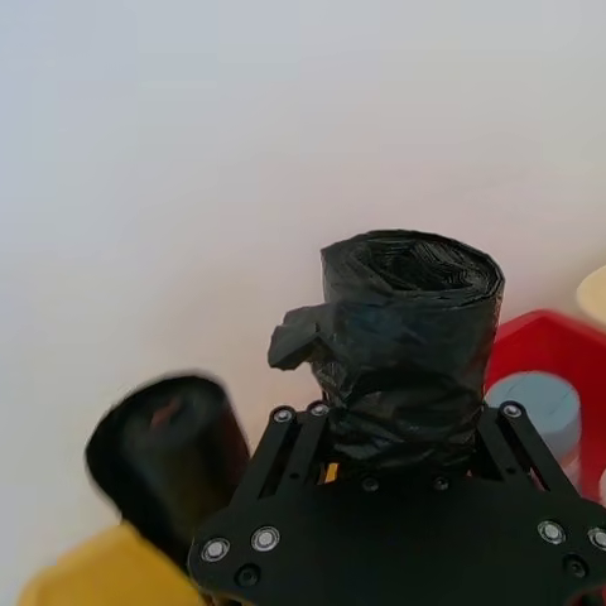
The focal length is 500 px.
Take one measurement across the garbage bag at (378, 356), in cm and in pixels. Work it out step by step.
Physical size ~ 6.5 cm
Edge pixels: (357, 466), (404, 230)
Size in the image = sqrt((404 - 357)**2 + (466 - 230)**2) = 241 px
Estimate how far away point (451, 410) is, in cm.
12.6
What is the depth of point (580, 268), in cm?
44.6
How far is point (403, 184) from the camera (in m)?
0.326
